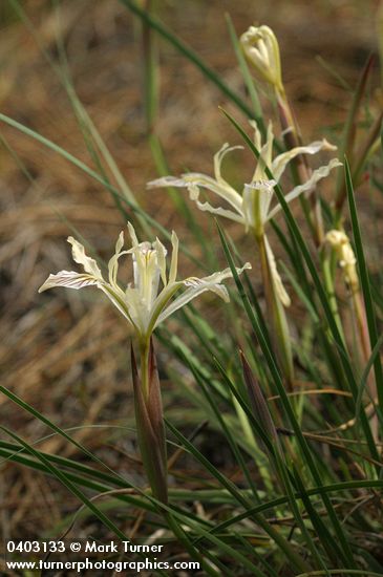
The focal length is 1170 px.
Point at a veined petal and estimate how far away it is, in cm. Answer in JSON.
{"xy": [203, 183], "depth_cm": 42.7}
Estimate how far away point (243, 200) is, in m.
0.41
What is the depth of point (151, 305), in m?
0.38
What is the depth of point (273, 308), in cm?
42.7
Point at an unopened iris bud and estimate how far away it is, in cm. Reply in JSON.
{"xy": [263, 55], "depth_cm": 44.3}
